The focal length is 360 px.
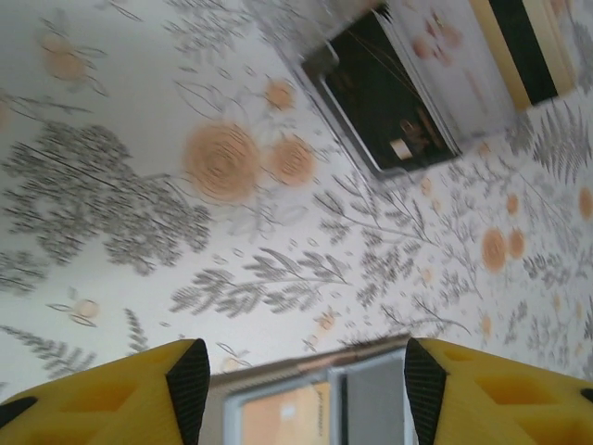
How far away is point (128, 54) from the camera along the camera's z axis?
16.3cm

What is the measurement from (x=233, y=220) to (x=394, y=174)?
11.0 cm

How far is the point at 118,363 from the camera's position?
7.6 cm

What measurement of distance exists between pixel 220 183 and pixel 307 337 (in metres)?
0.102

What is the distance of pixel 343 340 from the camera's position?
0.743ft

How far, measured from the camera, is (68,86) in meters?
0.150

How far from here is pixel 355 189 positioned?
0.236m

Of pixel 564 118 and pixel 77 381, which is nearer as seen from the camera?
pixel 77 381

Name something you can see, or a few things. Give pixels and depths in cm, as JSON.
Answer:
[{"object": "dark card", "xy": [528, 51], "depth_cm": 18.5}]

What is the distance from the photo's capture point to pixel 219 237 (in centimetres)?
18.4

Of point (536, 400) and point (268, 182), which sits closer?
point (536, 400)

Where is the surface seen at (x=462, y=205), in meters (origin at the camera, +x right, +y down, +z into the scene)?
(0.136, -0.015, 0.300)

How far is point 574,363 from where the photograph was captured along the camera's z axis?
40.8 cm

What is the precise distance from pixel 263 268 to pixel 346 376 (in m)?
0.084

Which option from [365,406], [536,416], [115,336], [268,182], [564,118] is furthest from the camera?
[564,118]

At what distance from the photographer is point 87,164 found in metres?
0.153

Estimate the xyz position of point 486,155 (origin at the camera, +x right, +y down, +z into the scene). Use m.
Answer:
(0.169, -0.061, 0.323)

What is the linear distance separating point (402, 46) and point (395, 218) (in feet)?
0.374
